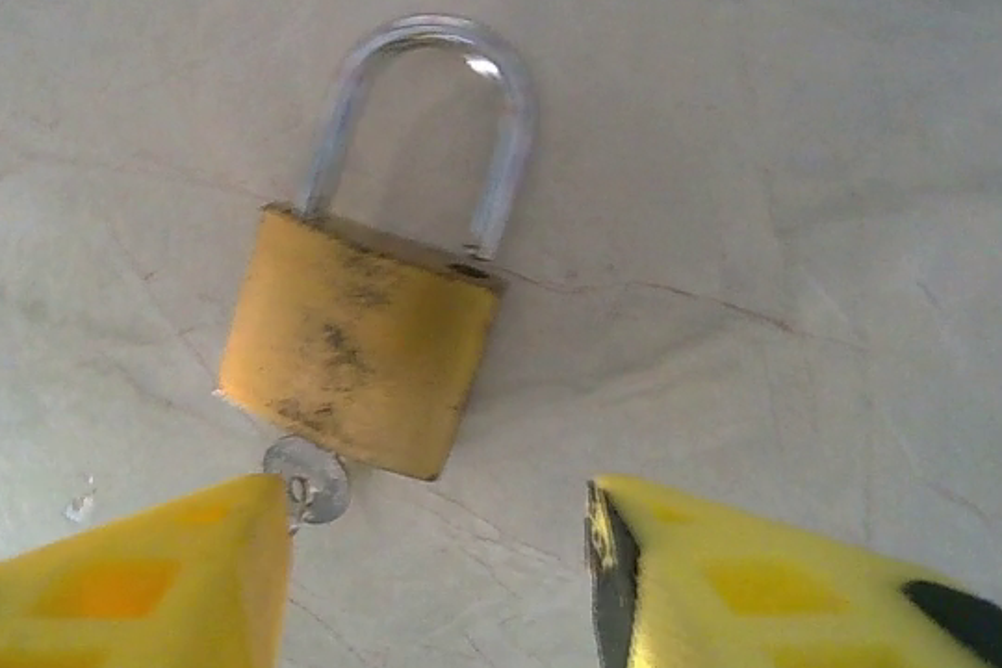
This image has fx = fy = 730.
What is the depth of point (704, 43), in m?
0.128
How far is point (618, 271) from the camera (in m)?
0.135
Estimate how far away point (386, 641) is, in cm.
15.5
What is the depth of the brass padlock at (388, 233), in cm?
13.7
